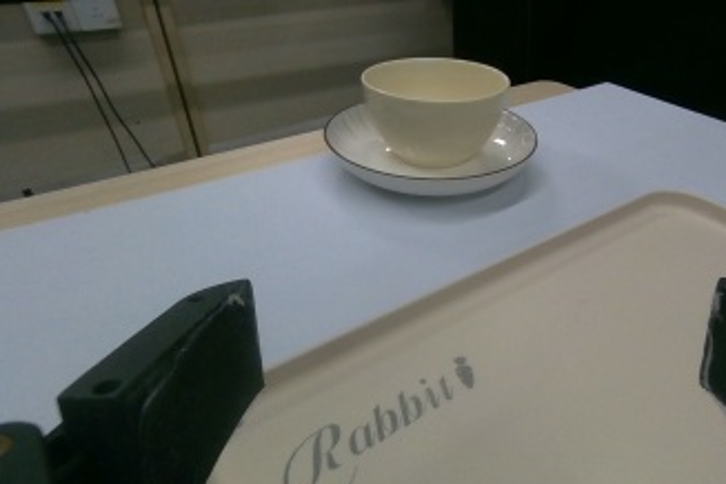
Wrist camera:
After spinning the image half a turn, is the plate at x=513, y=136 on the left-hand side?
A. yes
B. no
A
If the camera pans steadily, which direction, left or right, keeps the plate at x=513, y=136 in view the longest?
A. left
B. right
B
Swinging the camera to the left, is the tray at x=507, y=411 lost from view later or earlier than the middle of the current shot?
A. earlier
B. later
A
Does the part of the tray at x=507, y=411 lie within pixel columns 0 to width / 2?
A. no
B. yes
A
